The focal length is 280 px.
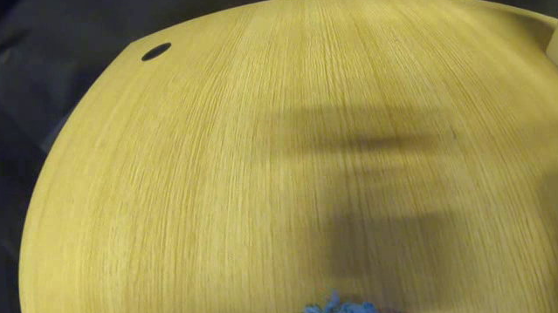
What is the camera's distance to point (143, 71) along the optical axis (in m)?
0.376

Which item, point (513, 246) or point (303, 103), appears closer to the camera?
point (513, 246)

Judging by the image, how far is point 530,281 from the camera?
0.103 m

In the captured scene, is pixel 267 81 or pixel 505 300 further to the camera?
pixel 267 81

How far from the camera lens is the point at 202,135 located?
0.794ft

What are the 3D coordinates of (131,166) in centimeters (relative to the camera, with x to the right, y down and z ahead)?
(-14.6, 0.3, 24.7)

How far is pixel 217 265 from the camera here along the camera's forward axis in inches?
6.52

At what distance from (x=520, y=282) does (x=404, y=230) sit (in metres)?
0.089

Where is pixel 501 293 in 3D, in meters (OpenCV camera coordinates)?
(0.129, 0.089, 0.106)

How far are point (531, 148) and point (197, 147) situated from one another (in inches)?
11.06

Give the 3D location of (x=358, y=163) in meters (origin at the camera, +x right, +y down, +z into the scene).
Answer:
(0.054, 0.005, 0.187)

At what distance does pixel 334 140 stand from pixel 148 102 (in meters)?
0.234

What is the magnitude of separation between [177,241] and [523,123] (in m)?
0.305

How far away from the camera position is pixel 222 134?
0.236 metres

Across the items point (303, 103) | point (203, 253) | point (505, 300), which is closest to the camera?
point (505, 300)

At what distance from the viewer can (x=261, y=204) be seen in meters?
0.185

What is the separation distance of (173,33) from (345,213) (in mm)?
480

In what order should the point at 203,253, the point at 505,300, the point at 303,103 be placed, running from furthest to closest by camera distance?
the point at 303,103 > the point at 203,253 > the point at 505,300

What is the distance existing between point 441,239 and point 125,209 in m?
0.247

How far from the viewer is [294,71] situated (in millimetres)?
271

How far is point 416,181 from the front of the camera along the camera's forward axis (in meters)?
0.167

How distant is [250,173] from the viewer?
0.202m
